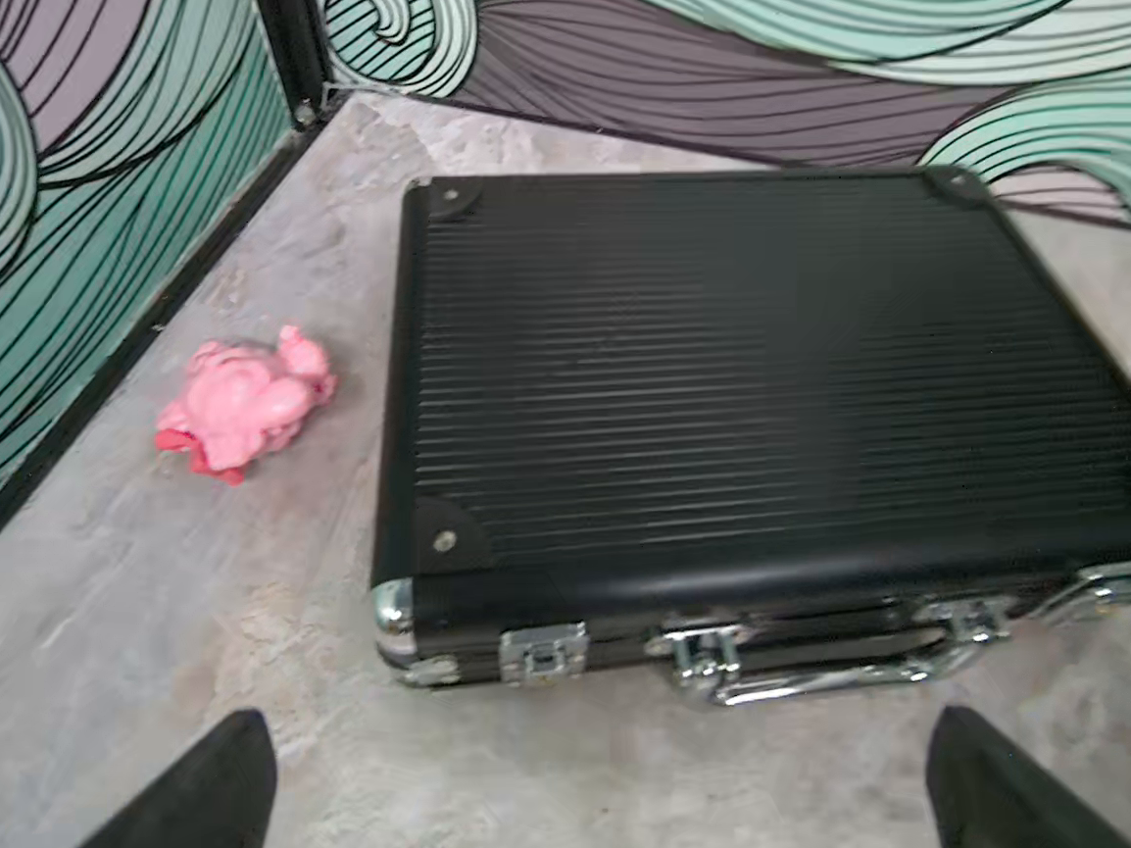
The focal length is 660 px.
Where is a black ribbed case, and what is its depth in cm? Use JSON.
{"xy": [768, 400], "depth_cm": 24.7}
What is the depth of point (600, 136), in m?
0.454
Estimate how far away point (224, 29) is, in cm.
40.1
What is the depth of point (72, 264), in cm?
32.5
